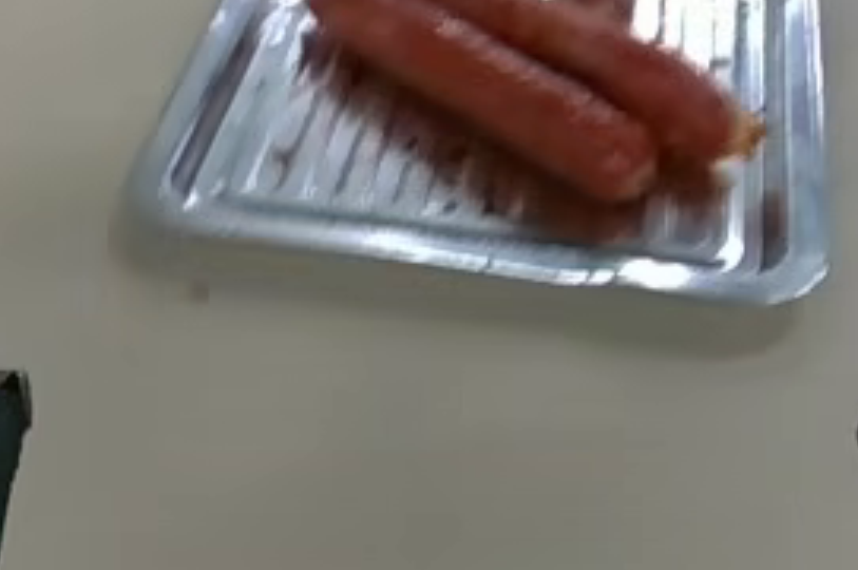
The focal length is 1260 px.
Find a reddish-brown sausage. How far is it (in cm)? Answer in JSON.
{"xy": [520, 102], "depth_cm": 29.1}
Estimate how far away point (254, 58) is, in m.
0.336
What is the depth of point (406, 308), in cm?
27.1
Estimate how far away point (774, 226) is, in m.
0.277
